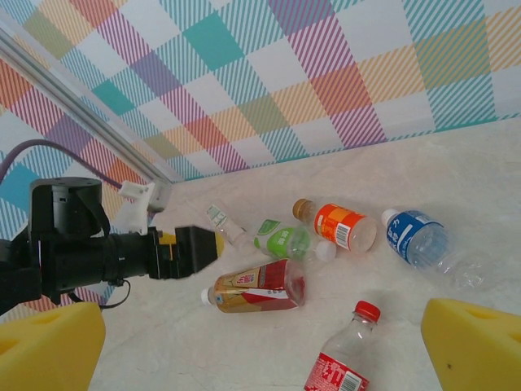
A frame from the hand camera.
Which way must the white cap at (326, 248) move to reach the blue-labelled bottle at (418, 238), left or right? right
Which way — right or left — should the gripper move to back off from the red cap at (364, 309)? left
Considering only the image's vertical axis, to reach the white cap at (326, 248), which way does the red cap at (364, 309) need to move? up
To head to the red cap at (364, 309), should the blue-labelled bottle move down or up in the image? down
